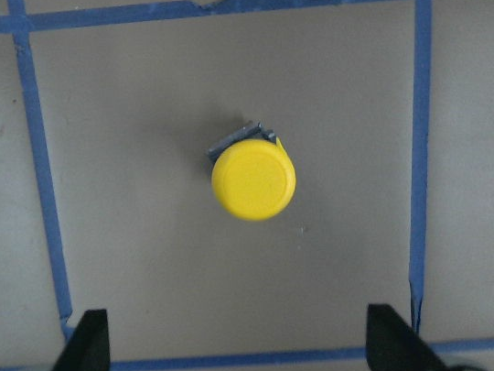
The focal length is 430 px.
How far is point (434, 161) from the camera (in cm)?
26.8
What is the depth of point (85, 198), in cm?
27.9
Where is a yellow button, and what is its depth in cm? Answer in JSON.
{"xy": [252, 176], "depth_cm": 20.2}
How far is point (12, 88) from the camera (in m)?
0.263
